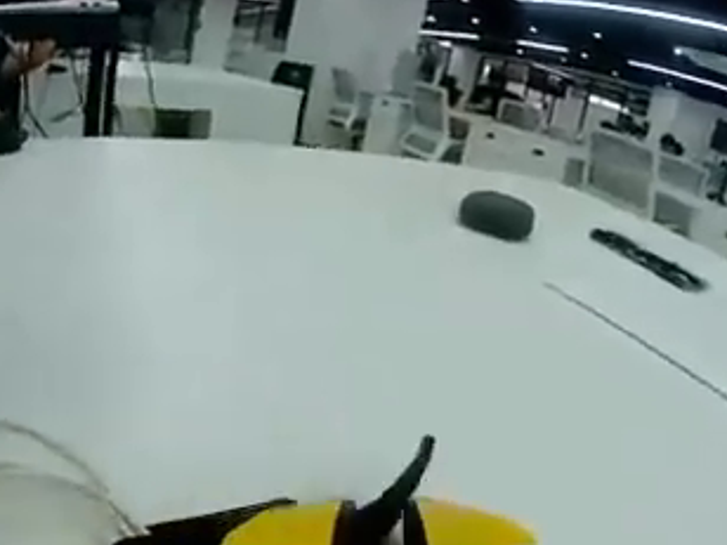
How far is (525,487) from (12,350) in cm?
19.9

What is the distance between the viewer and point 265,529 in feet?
0.31

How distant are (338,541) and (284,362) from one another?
0.382 ft

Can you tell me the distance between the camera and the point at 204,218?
0.35m

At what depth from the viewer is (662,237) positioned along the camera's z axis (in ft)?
2.30

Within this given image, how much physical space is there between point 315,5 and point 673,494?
4.65 meters

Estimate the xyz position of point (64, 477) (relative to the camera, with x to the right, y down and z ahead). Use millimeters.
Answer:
(-86, 58, 116)

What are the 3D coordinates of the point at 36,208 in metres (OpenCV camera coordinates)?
(-0.231, -0.047, 0.296)

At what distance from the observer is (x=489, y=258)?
1.296 feet

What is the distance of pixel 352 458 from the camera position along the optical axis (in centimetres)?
15.6

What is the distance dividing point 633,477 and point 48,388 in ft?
0.74

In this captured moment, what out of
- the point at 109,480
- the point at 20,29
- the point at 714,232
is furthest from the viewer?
the point at 714,232

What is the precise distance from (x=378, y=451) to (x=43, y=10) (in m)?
0.77

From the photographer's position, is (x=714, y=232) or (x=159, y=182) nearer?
(x=159, y=182)

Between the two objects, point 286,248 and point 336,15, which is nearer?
point 286,248

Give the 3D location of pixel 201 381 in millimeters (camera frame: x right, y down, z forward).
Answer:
(-61, 40, 177)

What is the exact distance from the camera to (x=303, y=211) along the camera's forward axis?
412 millimetres

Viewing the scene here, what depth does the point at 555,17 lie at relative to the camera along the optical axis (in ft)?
15.35

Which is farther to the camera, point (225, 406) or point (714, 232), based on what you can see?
point (714, 232)

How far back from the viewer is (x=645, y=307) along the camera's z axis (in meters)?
0.37

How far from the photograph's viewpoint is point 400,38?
4179mm

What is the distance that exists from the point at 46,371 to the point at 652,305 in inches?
16.86

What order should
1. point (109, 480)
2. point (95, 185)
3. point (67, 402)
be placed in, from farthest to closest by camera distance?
point (95, 185) > point (67, 402) > point (109, 480)
